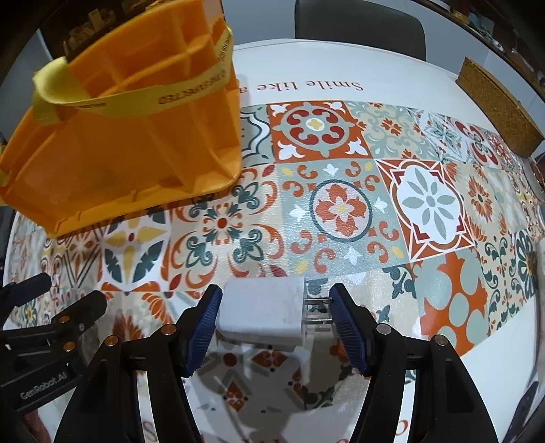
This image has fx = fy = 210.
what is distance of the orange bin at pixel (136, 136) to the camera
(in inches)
3.9 inches

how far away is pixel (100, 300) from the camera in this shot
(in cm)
10.4 centimetres

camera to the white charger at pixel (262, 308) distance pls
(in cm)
10.0 centimetres

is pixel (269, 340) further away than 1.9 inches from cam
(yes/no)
yes

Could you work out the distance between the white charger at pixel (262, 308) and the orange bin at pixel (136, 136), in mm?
126 millimetres

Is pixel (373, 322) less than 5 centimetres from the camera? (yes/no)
no

